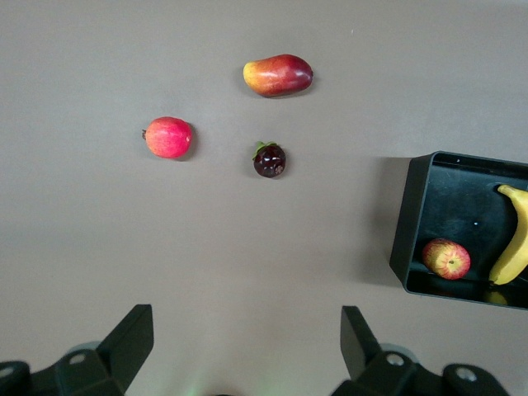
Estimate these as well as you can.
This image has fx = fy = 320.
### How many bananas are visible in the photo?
One banana

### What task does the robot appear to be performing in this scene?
Sorting fruit into a container

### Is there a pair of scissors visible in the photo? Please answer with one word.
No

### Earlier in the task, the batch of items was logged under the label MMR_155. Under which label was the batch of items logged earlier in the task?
MMR_155

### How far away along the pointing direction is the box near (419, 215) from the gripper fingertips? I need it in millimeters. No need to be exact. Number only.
358

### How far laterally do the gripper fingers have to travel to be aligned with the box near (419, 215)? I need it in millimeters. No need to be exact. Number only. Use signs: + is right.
+259

